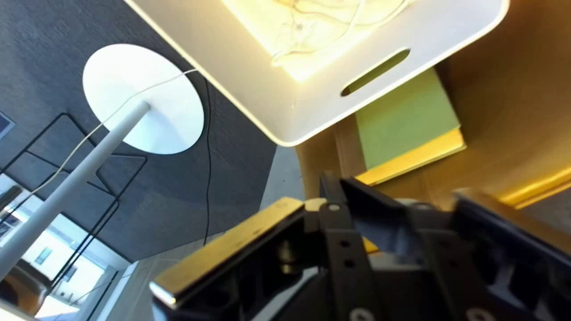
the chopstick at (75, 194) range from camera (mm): Not visible
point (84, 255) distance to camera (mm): 2534
